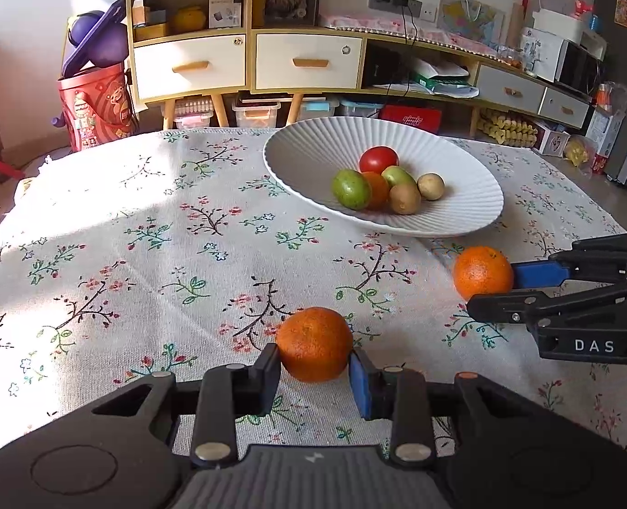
viewer distance to the floral cloth located at (x=141, y=246) (centimeters): 23.2
lens-to-tablecloth located at (x=96, y=218) distance (centimeters): 25.1
the spot at (x=280, y=482) → the floral cloth located at (x=141, y=246) length (centimeters): 22.5
distance between the tablecloth located at (x=96, y=218) and the wooden sideboard located at (x=251, y=59) (centimeters): 93.9
the spot at (x=594, y=216)-the wooden sideboard located at (x=251, y=59) closer to camera: spot at (x=594, y=216)
lens-to-spot at (x=315, y=419) distance (centimeters): 15.3
camera proximity the spot at (x=360, y=4) vs the spot at (x=280, y=482): spot at (x=280, y=482)
the spot at (x=360, y=4) / the spot at (x=119, y=92) distance (centimeters): 100.4
